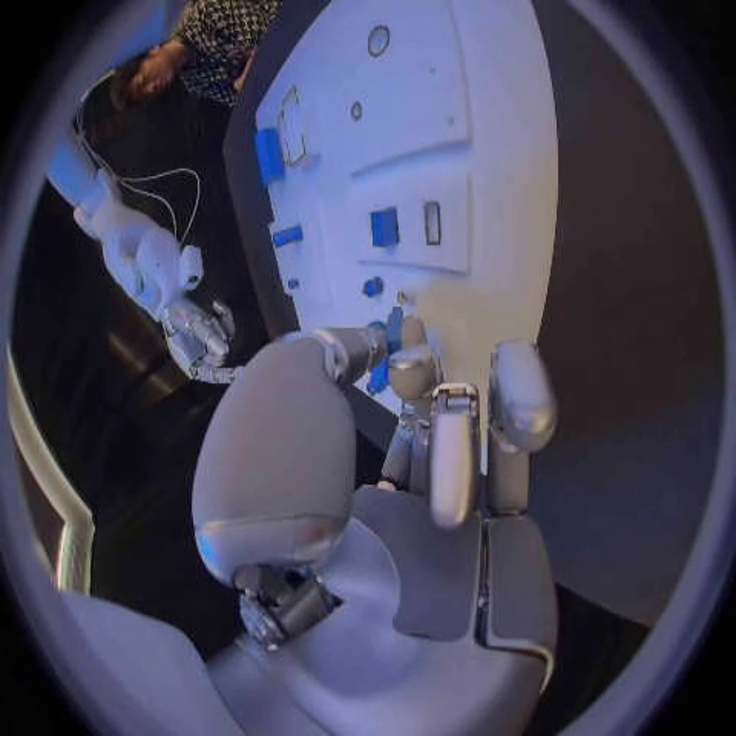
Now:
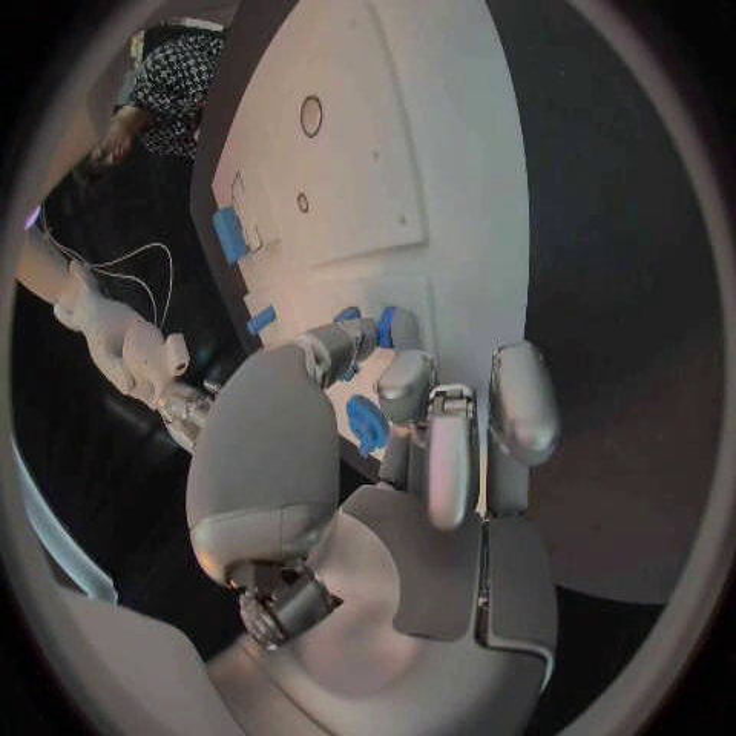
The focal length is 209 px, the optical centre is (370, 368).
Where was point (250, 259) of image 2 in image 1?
[285, 177]
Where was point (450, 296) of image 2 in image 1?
[488, 194]
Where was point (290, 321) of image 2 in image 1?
[316, 239]
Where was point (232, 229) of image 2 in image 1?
[272, 148]
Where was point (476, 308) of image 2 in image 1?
[512, 206]
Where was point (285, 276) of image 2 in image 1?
[320, 190]
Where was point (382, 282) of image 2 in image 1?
[423, 182]
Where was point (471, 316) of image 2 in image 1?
[507, 214]
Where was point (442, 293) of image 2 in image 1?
[481, 191]
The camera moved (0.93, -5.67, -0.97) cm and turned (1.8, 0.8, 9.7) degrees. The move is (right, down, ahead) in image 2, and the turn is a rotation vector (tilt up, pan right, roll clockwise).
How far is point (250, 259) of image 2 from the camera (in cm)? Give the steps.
Same point in image 1: (285, 177)
Lens distortion: too large to triangulate
Estimated depth: about 24.8 cm
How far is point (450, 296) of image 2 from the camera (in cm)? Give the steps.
Same point in image 1: (488, 194)
Lens distortion: too large to triangulate
Estimated depth: about 10.7 cm
